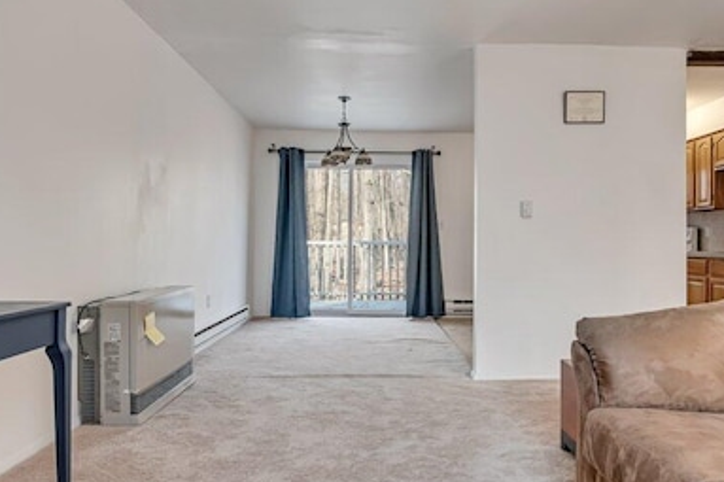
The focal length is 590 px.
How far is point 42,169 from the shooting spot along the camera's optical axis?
8.76ft

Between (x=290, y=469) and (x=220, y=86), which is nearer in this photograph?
(x=290, y=469)

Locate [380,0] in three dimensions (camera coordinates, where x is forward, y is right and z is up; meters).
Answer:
(3.32, 0.11, 1.37)

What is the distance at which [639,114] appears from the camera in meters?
4.01

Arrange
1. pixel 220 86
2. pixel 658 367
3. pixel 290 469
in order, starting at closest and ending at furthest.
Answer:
1. pixel 658 367
2. pixel 290 469
3. pixel 220 86

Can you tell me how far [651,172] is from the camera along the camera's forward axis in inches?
158

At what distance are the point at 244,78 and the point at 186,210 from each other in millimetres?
1259

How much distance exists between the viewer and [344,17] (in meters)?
3.59

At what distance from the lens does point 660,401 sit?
5.82 ft

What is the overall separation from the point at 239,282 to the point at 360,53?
328 cm

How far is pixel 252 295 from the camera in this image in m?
7.28

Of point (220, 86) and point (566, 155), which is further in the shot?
point (220, 86)

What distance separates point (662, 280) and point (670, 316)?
236 cm

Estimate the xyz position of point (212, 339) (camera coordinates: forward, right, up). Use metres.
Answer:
(5.42, -1.34, -0.89)

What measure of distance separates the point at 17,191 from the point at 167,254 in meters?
1.83

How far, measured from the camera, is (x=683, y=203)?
4.02 metres

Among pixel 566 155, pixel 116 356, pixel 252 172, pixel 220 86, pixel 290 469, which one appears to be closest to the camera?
pixel 290 469

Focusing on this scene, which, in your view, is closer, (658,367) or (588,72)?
(658,367)

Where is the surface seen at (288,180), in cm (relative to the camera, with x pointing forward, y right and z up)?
(721, -89, 75)

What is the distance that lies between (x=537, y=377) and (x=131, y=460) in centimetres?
262

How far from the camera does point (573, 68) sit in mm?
4022

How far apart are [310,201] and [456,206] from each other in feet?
6.16

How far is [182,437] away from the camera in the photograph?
9.34 feet
